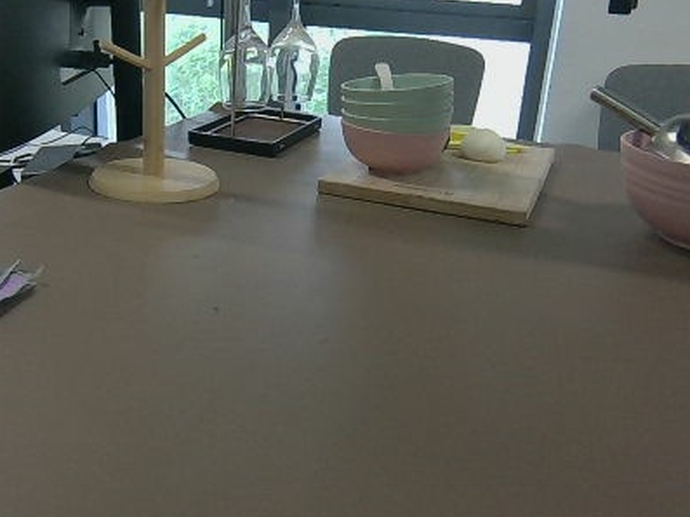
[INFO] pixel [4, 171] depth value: 100.7 centimetres
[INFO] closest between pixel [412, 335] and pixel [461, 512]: Pixel [461, 512]
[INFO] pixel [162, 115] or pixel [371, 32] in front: Pixel [162, 115]
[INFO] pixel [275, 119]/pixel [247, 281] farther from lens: Pixel [275, 119]
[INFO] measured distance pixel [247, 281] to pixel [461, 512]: 31.1 centimetres
